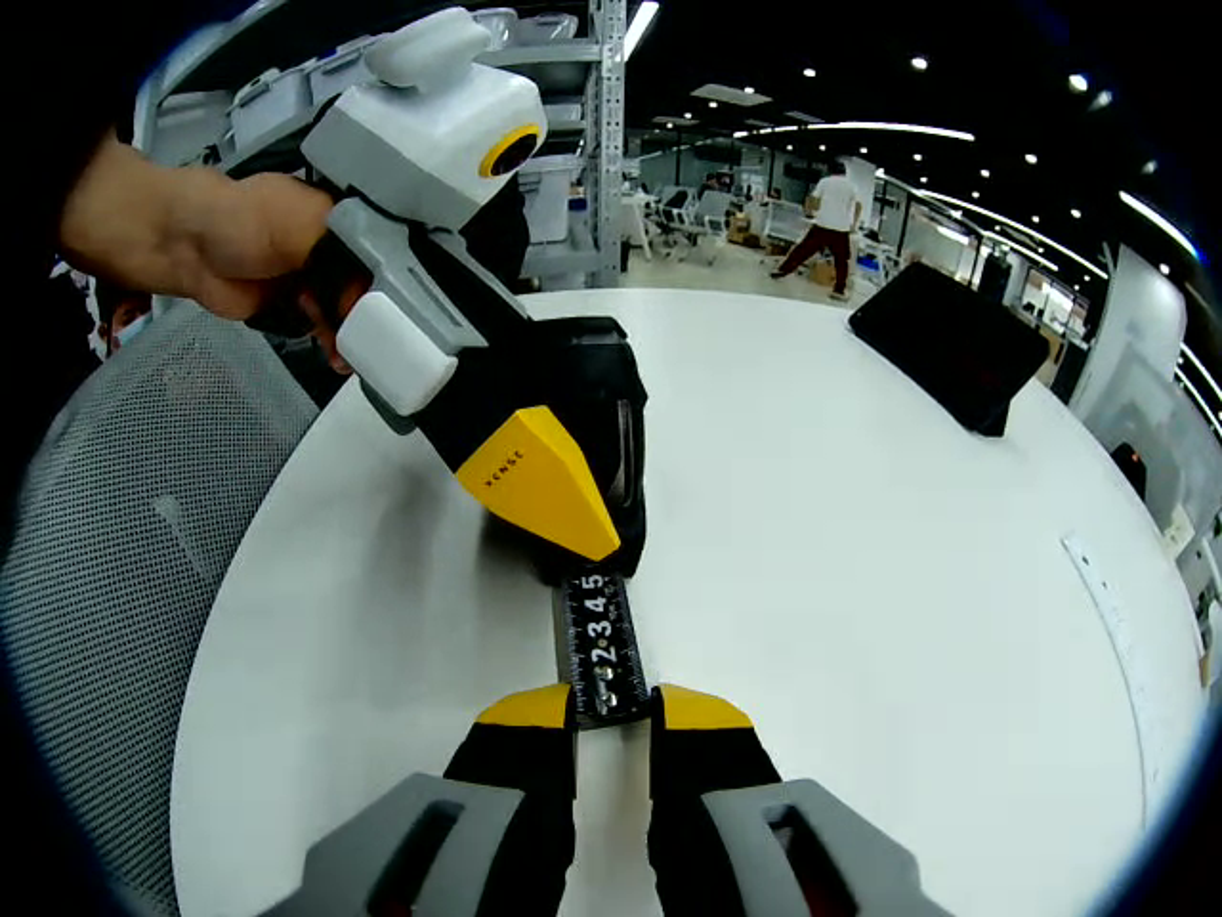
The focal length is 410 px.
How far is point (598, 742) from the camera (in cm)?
11.6
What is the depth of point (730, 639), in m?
0.14
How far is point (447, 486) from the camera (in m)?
0.20
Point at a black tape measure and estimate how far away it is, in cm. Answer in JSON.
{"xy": [592, 600], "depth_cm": 13.8}
